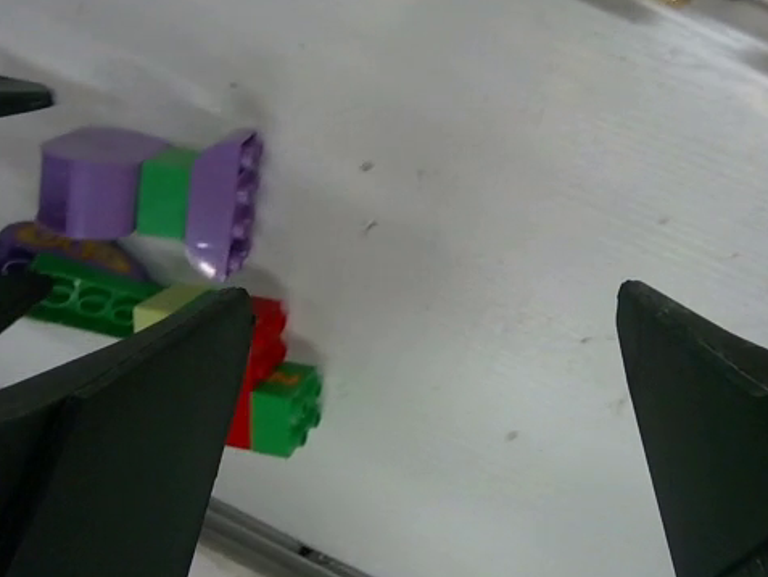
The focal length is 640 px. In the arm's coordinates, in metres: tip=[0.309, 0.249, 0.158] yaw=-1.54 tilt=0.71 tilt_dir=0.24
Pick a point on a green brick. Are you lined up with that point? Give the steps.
Green brick: at (165, 186)
Going straight down, the gripper lands at: (497, 204)
Offset right in the image ~ -0.134 m
Offset up in the image ~ 0.012 m
Image right, in the arm's axes = (cos(yaw), sin(yaw)) = (cos(-1.54), sin(-1.54)) = (0.031, -1.000)
Image up, in the arm's axes = (-sin(yaw), cos(yaw)) = (1.000, 0.031)
Move = offset right * image right + offset up * image up = -0.134 * (0.031, -1.000) + 0.012 * (1.000, 0.031) = (0.008, 0.134) m
Goal = tip + move = (0.309, 0.249) + (0.008, 0.134) = (0.317, 0.383) m
Distance to move = sqrt(0.008**2 + 0.134**2) = 0.134 m
Lined up (within 0.02 m)? 0.134 >= 0.02, so no
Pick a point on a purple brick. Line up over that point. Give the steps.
Purple brick: at (89, 163)
Going straight down, the gripper lands at: (497, 204)
Offset right in the image ~ -0.151 m
Offset up in the image ~ 0.023 m
Image right, in the arm's axes = (cos(yaw), sin(yaw)) = (cos(-1.54), sin(-1.54)) = (0.031, -1.000)
Image up, in the arm's axes = (-sin(yaw), cos(yaw)) = (1.000, 0.031)
Move = offset right * image right + offset up * image up = -0.151 * (0.031, -1.000) + 0.023 * (1.000, 0.031) = (0.018, 0.152) m
Goal = tip + move = (0.309, 0.249) + (0.018, 0.152) = (0.327, 0.401) m
Distance to move = sqrt(0.018**2 + 0.152**2) = 0.153 m
Already lined up (within 0.02 m)? 0.153 >= 0.02, so no
